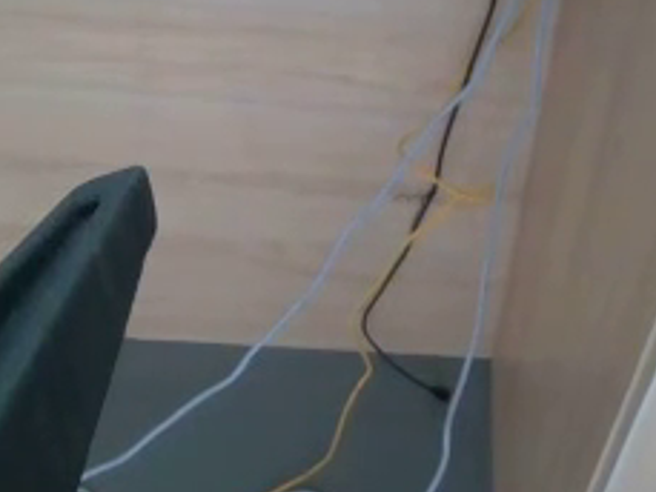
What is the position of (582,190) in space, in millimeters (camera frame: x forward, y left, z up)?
(708, -195, 42)

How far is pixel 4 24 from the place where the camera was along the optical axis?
3.247ft

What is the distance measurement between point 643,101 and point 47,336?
49.7 cm

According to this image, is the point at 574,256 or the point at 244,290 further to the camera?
the point at 244,290

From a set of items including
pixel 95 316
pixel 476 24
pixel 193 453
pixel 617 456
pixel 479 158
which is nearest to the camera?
pixel 95 316

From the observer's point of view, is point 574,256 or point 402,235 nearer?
point 574,256

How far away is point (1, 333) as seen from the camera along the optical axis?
104 millimetres

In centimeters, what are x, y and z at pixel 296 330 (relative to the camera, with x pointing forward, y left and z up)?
(130.3, 3.8, -11.4)

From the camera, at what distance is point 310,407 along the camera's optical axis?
4.144 feet

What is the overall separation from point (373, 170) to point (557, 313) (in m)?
0.356

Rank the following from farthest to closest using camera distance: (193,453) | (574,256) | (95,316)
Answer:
(193,453) > (574,256) > (95,316)

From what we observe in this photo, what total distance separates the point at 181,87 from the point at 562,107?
409 millimetres

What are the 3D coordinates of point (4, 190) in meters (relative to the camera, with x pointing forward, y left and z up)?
(1.165, 0.370, 0.065)

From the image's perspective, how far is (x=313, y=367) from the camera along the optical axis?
1300 mm

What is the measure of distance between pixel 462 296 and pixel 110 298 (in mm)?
1109

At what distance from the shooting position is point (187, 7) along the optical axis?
946 millimetres

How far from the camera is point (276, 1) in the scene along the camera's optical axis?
0.926 metres

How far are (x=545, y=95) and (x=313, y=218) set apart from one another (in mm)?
334

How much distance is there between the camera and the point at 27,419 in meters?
0.097

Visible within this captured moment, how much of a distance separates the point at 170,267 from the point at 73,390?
1.141 m

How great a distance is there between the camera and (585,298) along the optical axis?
0.668m

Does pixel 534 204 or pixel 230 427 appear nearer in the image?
pixel 534 204

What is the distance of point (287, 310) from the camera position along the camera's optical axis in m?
1.267
